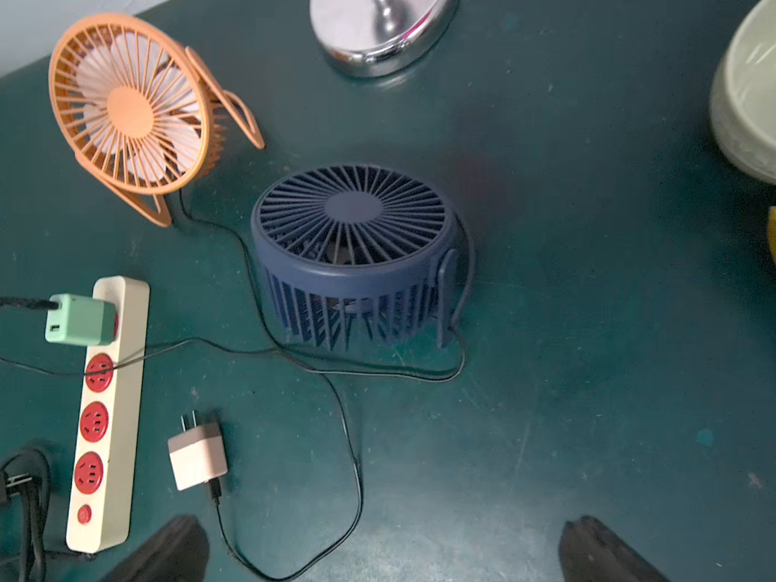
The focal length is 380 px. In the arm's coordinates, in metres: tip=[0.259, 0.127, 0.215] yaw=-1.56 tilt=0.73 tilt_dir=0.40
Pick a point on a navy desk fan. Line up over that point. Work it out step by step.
Navy desk fan: pixel (354, 228)
Spot straight below the gripper: (464, 454)
Gap right in the picture ≈ -0.050 m
Gap up in the picture ≈ 0.131 m
Picture right, in the arm's axes = (cos(yaw), sin(yaw)) = (cos(-1.56), sin(-1.56)) = (0.011, -1.000)
Picture up, in the arm's axes = (-sin(yaw), cos(yaw)) = (1.000, 0.011)
Move = gap right × picture right + gap up × picture up = -0.050 × (0.011, -1.000) + 0.131 × (1.000, 0.011) = (0.130, 0.051) m
Target = tip + move = (0.259, 0.127) + (0.130, 0.051) = (0.389, 0.178) m
Length of the move = √(0.130² + 0.051²) = 0.140 m
Lined up before moving (within 0.02 m)? 0.140 ≥ 0.02, so no
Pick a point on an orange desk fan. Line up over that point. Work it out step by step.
Orange desk fan: pixel (138, 98)
Spot straight below the gripper: (464, 454)
Gap right in the picture ≈ -0.253 m
Gap up in the picture ≈ 0.271 m
Picture right, in the arm's axes = (cos(yaw), sin(yaw)) = (cos(-1.56), sin(-1.56)) = (0.011, -1.000)
Picture up, in the arm's axes = (-sin(yaw), cos(yaw)) = (1.000, 0.011)
Move = gap right × picture right + gap up × picture up = -0.253 × (0.011, -1.000) + 0.271 × (1.000, 0.011) = (0.268, 0.256) m
Target = tip + move = (0.259, 0.127) + (0.268, 0.256) = (0.527, 0.383) m
Length of the move = √(0.268² + 0.256²) = 0.371 m
Lined up before moving (within 0.02 m)? 0.371 ≥ 0.02, so no
